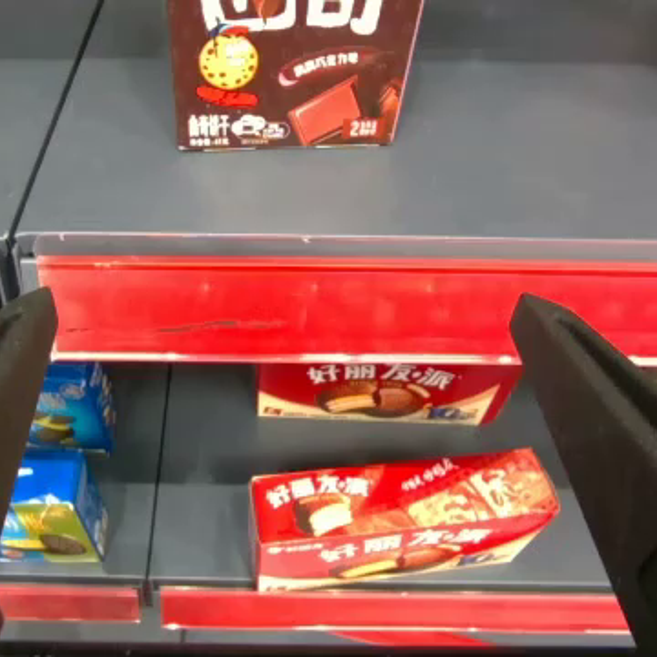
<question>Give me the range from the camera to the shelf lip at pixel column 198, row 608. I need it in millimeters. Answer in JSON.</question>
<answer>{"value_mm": 517}</answer>
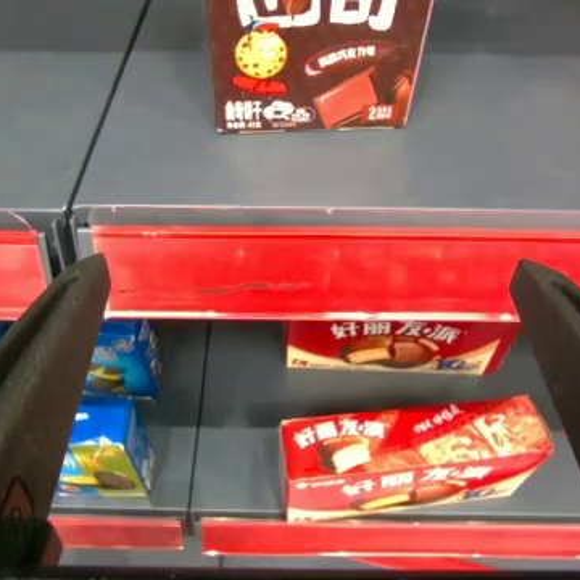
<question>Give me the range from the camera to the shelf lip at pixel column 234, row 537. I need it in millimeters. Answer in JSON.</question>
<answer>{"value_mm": 516}</answer>
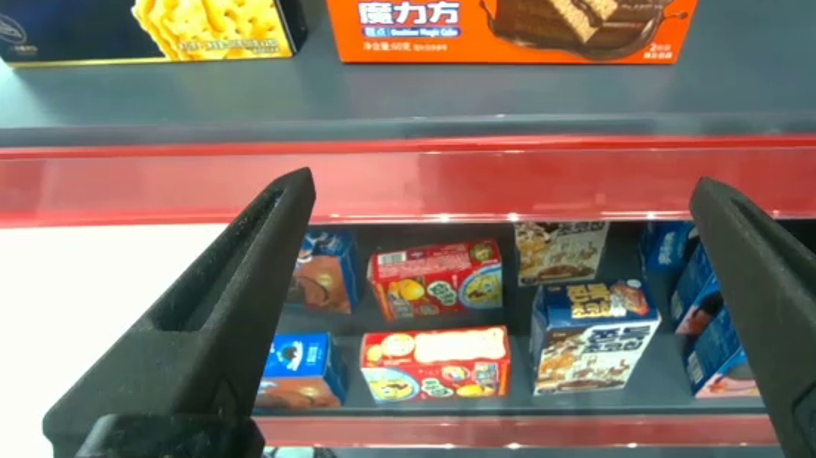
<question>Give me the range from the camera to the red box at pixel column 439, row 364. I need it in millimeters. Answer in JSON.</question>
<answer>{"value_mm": 462}</answer>
